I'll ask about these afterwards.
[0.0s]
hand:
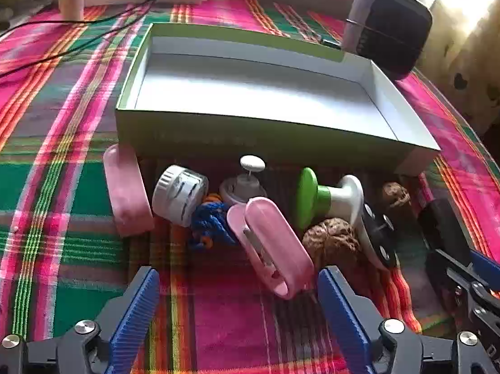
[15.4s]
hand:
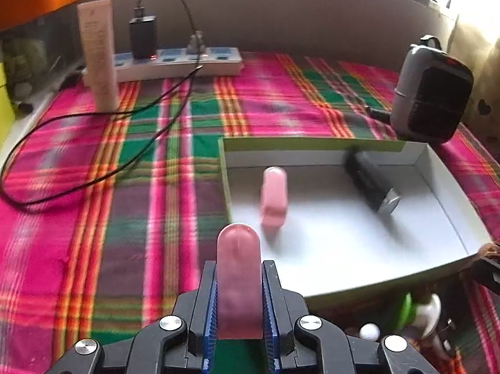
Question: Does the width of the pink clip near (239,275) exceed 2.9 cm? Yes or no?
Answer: no

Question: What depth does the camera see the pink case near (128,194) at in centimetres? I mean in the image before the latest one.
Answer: 12.2 cm

